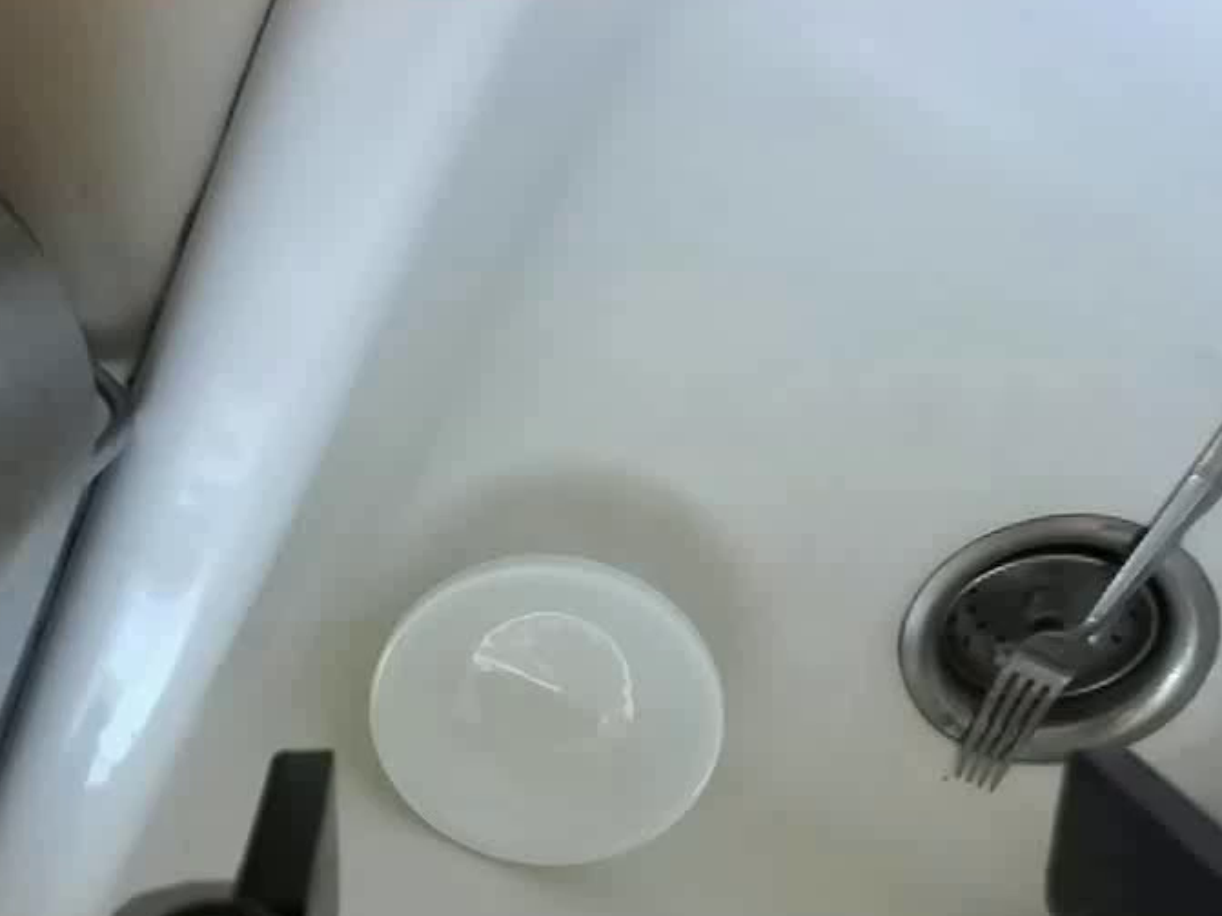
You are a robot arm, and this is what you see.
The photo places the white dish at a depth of 21.1 inches.
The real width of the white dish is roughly 5.4 inches.
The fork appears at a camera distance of 18.9 inches.
